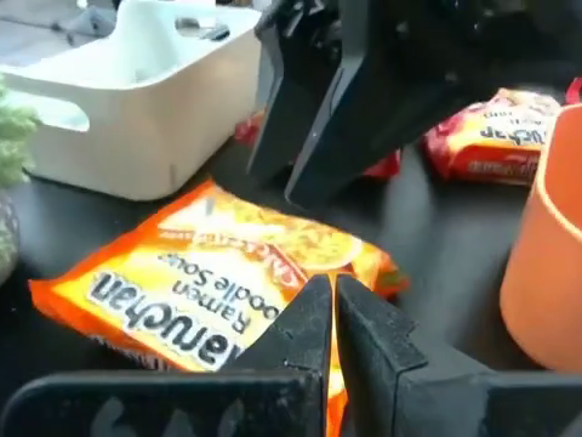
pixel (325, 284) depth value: 0.097 m
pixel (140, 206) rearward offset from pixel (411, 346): 0.195 m
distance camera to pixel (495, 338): 0.189 m
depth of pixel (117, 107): 0.210 m
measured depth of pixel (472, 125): 0.285 m
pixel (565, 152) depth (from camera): 0.215 m
